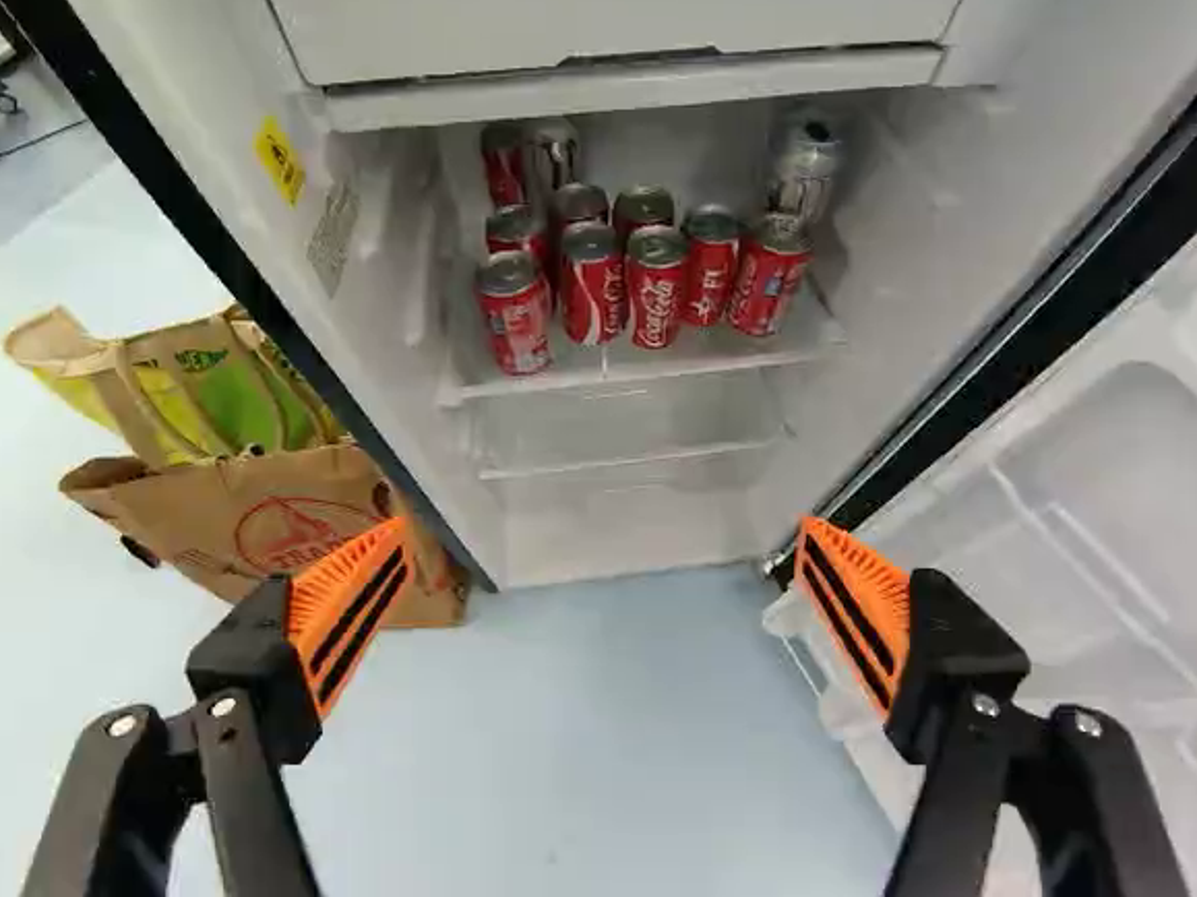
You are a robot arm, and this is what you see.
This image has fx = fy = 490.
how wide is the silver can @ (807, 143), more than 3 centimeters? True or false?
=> True.
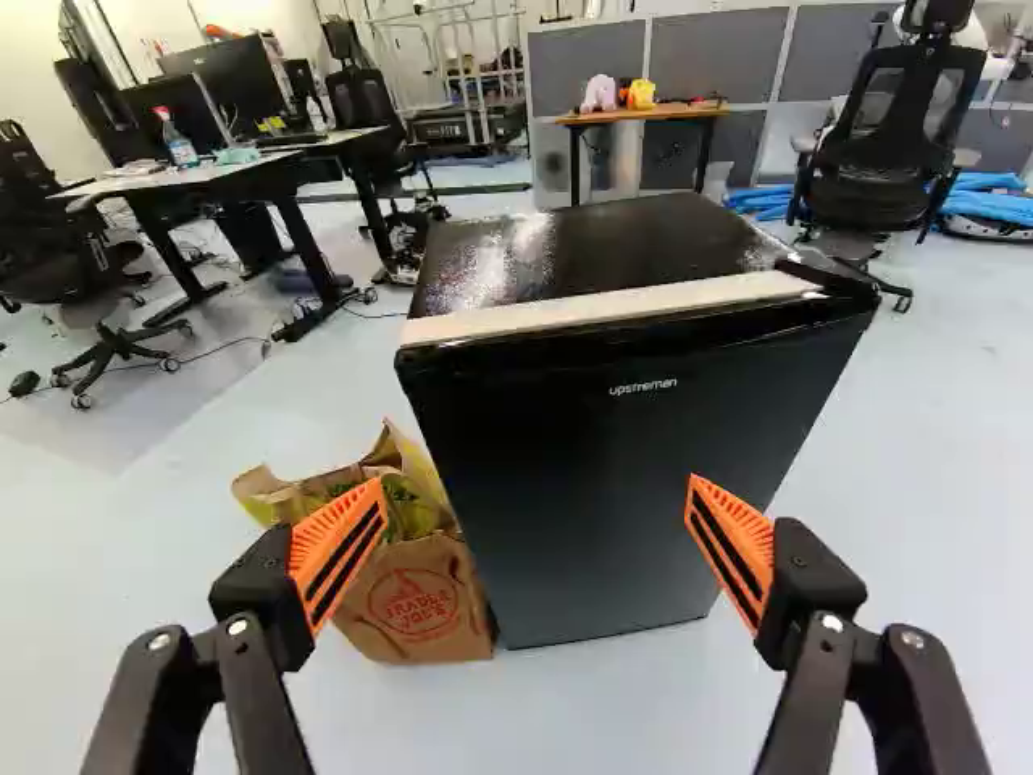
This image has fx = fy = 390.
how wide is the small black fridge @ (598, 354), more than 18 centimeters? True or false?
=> True.
